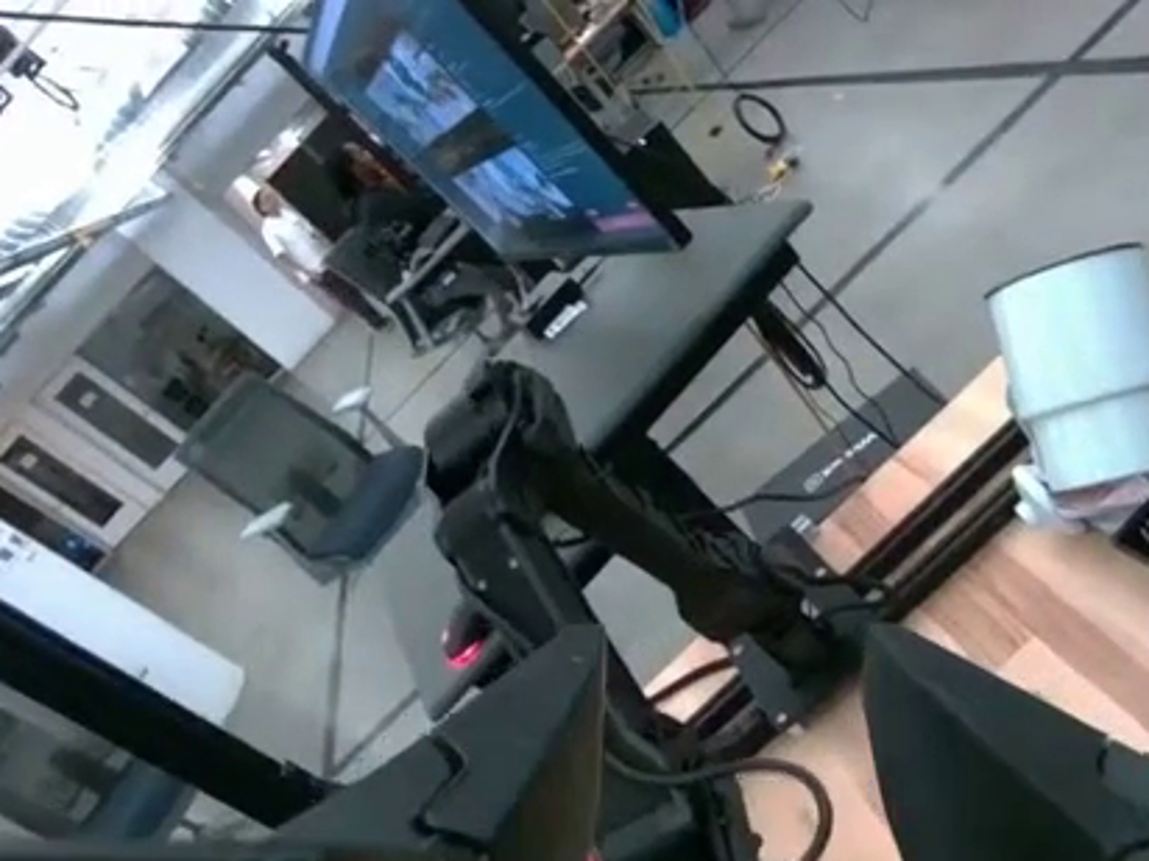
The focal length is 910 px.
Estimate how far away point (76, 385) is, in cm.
458.2
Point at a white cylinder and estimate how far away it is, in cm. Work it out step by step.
Position in the image: (1080, 324)
Edge pixels: (1061, 262), (1117, 481)
Size in pixels = sqrt((1117 - 1061)**2 + (481 - 262)**2) = 226 px
Physical size ~ 15.1 cm
Distance = focal length * physical size / size in pixels = 910 * 15.1 / 226 = 60.8 cm
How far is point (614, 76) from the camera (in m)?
5.334
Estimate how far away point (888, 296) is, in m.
2.806
